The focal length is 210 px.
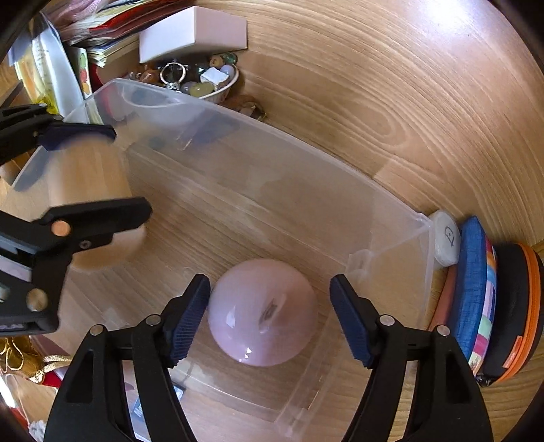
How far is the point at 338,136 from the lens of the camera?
19.3 cm

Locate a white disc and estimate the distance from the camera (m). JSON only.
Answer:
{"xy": [446, 241], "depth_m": 0.167}

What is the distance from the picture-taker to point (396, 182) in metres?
0.199

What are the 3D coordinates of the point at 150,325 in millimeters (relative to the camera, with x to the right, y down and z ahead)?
(-47, 40, 68)

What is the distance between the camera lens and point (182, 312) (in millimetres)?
79

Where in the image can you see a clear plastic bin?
(272, 142)

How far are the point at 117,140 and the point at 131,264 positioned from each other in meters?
0.129

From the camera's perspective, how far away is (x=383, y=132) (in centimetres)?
16.4

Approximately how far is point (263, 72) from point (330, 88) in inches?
2.72

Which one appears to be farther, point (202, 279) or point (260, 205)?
point (260, 205)

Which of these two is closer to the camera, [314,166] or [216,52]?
[314,166]

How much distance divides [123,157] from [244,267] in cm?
16.2

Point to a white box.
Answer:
[192,31]

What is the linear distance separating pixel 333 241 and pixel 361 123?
0.116m

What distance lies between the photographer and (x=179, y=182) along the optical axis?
0.528 ft

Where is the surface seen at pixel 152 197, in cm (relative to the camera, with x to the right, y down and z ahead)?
(-9.4, -2.3, 15.1)

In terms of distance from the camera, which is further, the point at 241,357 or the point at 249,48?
the point at 249,48

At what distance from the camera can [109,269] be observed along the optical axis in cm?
12.4

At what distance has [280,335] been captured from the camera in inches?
3.58

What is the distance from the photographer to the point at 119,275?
124mm
